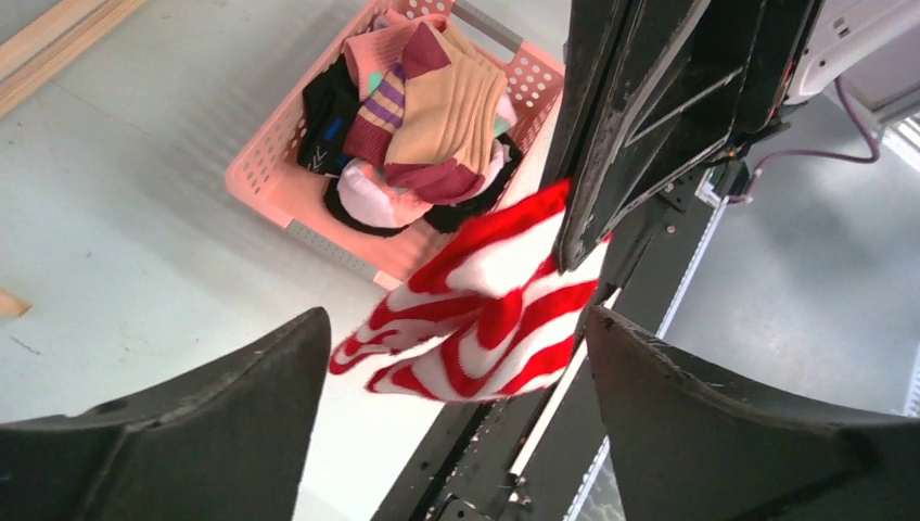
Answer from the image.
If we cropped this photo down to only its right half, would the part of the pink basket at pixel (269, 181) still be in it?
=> no
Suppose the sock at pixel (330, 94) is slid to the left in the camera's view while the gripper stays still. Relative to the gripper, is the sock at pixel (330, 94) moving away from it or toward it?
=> away from it
